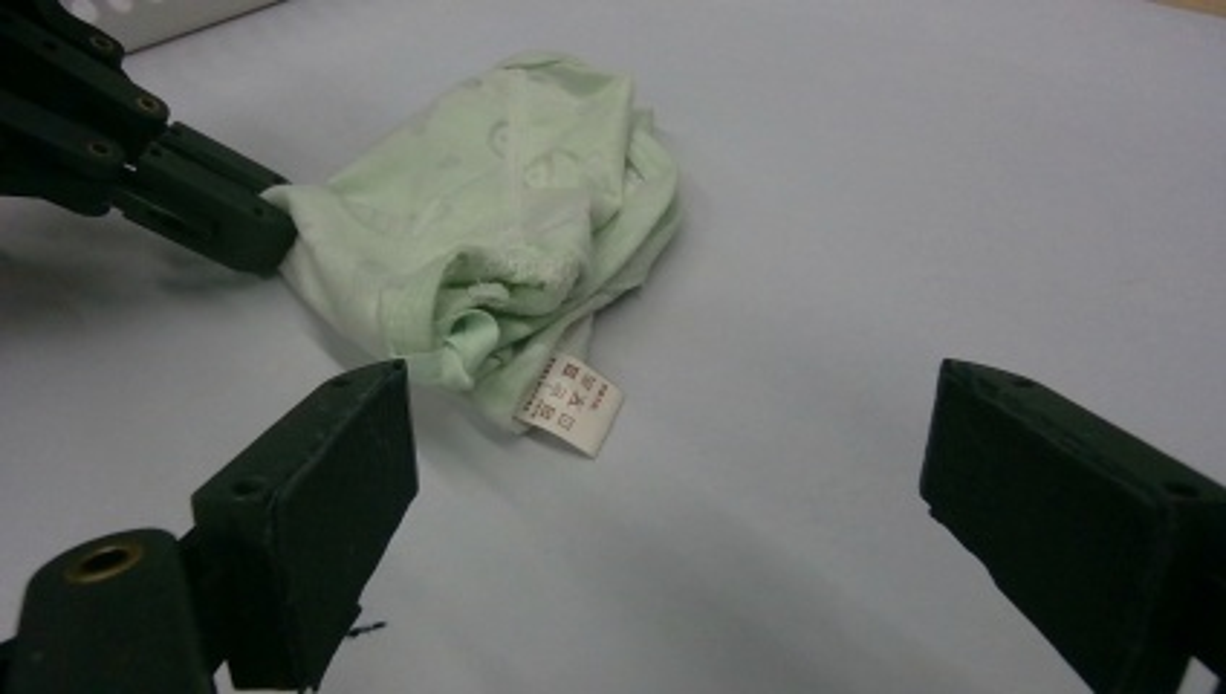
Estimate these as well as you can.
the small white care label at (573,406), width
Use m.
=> 0.020 m
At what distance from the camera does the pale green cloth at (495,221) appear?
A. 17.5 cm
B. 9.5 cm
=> A. 17.5 cm
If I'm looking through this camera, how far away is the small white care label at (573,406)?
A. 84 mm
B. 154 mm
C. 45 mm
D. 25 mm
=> B. 154 mm
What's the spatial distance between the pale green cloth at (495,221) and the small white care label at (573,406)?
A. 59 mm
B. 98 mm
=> A. 59 mm
